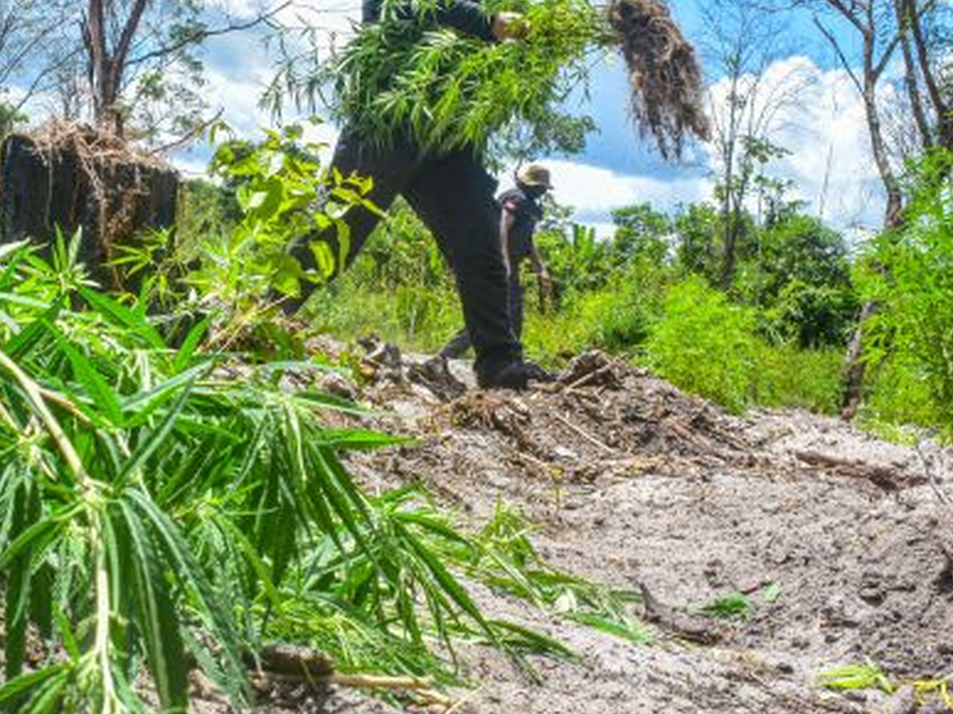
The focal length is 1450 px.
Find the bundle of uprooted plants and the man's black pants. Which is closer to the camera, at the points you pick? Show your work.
Bundle of uprooted plants: pixel (523, 70), depth: about 359.5 cm
Man's black pants: pixel (449, 225), depth: about 466.7 cm
Depths: 359.5 < 466.7
Closer to the camera: bundle of uprooted plants
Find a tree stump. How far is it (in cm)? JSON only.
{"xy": [82, 195], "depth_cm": 368.1}
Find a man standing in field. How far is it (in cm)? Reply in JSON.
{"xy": [442, 171], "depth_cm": 458.6}
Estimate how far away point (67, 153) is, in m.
3.649
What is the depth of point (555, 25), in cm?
353.8
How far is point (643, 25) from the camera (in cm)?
395.9
